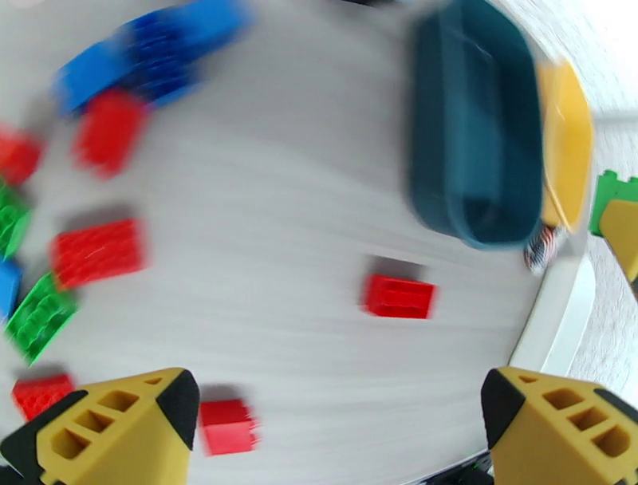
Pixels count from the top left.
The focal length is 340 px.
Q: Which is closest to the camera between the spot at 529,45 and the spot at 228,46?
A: the spot at 228,46
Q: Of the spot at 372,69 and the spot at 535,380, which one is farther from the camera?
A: the spot at 372,69
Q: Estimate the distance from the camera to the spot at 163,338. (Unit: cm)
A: 20.0 centimeters
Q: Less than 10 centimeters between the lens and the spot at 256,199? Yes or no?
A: no
